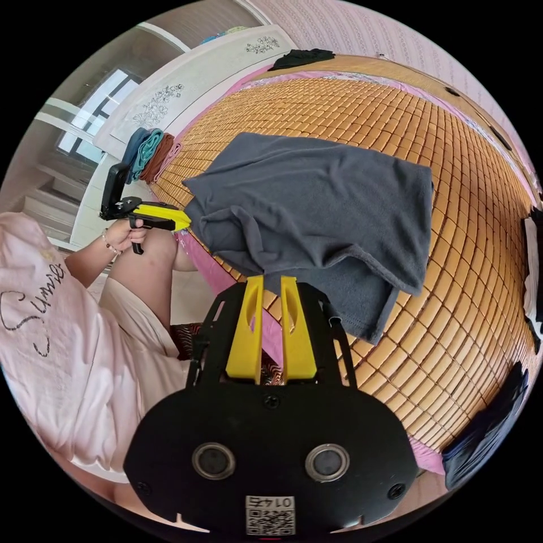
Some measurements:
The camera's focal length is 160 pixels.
**Say how far pixel (x=358, y=338) is from pixel (x=387, y=270). In m, please. Round it.**
0.09 m

**What depth does the camera see pixel (x=150, y=208) at? In m, please. Round it.**
0.25 m

**Of the two, pixel (x=365, y=168) and pixel (x=373, y=265), which one is farther back?**
Pixel (x=365, y=168)

**Find the depth of pixel (x=387, y=270). In m, please. Round it.**
0.16 m

**Between pixel (x=184, y=146) and pixel (x=358, y=338), which is nearer the lens?**
Pixel (x=358, y=338)

**What is the depth value of pixel (x=395, y=314)? In m, please. Round it.**
0.16 m

**How far is pixel (x=184, y=146) located from pixel (x=150, y=208)? In m, please. Round it.**
0.62 m

